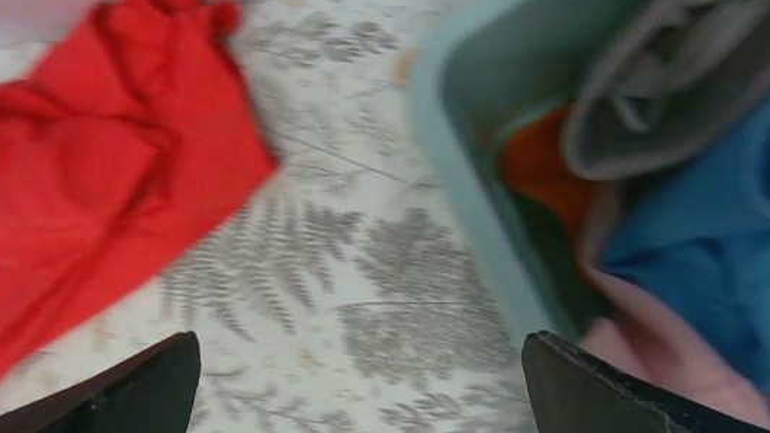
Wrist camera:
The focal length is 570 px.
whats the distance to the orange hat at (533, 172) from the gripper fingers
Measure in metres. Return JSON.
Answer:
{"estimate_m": 0.163}
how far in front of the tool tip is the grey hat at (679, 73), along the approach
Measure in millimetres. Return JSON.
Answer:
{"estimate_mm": 78}
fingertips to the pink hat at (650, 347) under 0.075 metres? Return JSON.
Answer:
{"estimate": false}
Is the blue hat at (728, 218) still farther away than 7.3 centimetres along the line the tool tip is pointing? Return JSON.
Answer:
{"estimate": false}
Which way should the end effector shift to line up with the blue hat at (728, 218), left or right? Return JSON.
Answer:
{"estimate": "right"}
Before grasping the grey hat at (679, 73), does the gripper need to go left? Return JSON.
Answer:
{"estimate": false}
